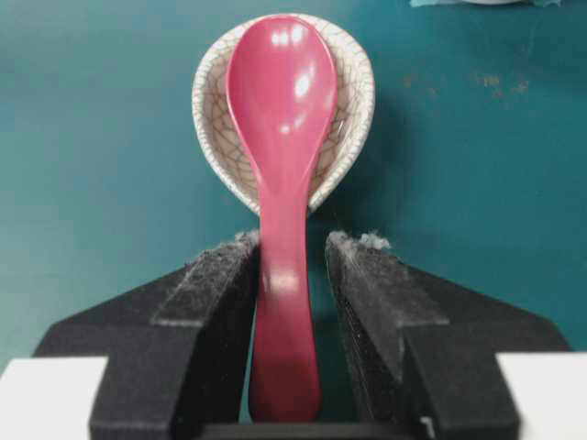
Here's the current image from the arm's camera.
How much distance separates the camera from the spoon at [280, 192]? Reply in plain English.
Answer:
Depth: 6.8 in.
i need the depth for the point at [326, 159]
Reply in plain English.
Answer:
I'd say 7.7 in.
Camera-wise, the point at [93, 63] or the point at [371, 356], which is closer? Reply in plain English.
Answer:
The point at [371, 356].
What distance is the point at [432, 306] from the camera at? Reply in plain English.
Answer:
Its depth is about 3.8 in.
